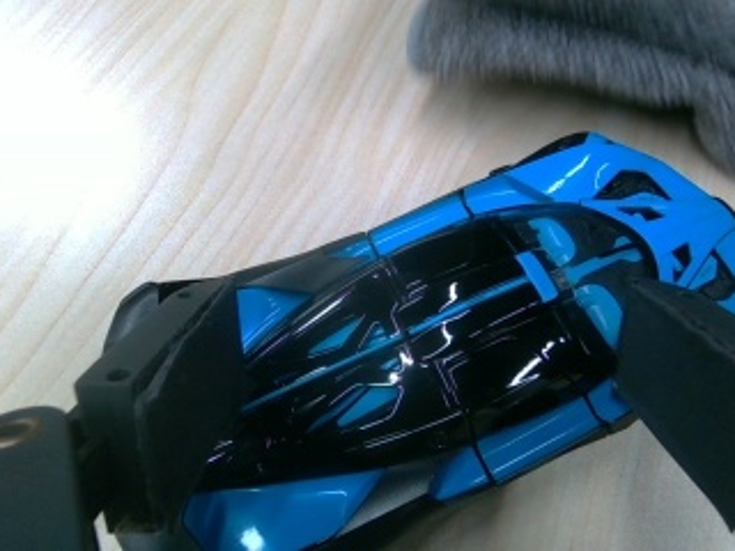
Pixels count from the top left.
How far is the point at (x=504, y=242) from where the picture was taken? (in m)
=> 0.099 m
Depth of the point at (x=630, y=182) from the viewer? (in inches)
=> 4.2 in
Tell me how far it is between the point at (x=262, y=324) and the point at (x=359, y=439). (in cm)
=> 2.8 cm
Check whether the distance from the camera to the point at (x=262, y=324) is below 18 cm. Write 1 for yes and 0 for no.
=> 1
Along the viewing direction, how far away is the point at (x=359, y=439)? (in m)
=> 0.084 m
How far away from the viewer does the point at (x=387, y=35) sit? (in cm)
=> 18.3 cm
